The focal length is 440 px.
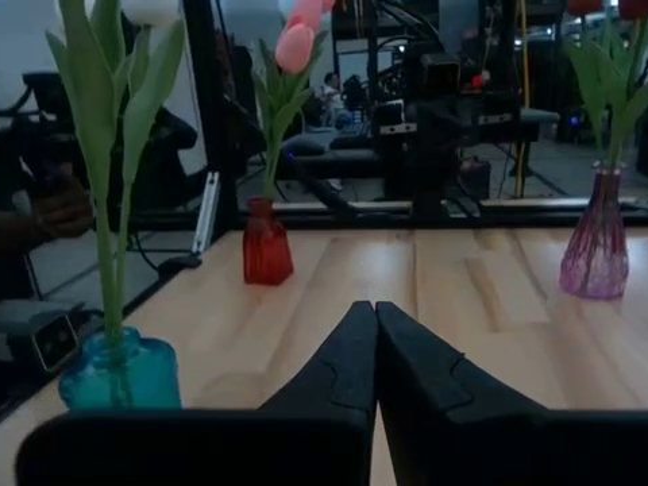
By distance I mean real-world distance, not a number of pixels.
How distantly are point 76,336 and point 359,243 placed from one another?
1.348 feet

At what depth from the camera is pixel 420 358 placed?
0.242ft

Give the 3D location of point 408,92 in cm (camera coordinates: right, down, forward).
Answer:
(11.9, -21.2, 61.3)

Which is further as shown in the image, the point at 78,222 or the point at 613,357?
the point at 78,222

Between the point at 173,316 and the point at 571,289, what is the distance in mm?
457

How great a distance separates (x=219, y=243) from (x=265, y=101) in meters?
0.346

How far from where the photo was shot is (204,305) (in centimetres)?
53.1

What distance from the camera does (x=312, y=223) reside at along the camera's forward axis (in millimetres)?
776

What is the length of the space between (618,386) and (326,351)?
0.369m

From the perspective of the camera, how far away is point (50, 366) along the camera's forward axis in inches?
15.87

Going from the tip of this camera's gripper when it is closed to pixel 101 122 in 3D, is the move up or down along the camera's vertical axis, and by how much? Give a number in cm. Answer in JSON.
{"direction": "up", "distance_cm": 8.6}

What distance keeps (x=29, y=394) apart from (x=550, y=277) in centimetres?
56.7

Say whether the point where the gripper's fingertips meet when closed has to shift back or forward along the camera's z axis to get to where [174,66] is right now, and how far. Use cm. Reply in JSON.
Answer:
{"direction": "forward", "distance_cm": 15.3}

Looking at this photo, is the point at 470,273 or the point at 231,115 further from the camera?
the point at 231,115

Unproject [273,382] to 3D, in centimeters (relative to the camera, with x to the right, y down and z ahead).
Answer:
(-4.4, 12.1, 38.0)

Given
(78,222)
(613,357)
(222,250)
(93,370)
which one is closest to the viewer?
(93,370)

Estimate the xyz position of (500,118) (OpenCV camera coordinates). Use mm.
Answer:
(230, -163, 562)

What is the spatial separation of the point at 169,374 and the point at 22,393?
195mm

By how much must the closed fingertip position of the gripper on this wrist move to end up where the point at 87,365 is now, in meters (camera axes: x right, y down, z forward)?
(-0.155, 0.054, 0.154)

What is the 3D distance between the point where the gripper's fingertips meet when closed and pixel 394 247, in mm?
566

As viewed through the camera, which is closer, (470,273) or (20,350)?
(20,350)

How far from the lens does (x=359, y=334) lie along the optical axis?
0.273 feet

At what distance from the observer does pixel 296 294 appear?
1.773ft

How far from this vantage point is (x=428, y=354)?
0.075 metres

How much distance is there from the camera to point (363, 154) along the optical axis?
114.2 cm

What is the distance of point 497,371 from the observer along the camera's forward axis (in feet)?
1.218

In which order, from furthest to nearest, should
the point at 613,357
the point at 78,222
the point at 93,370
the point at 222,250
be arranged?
the point at 222,250 → the point at 78,222 → the point at 613,357 → the point at 93,370
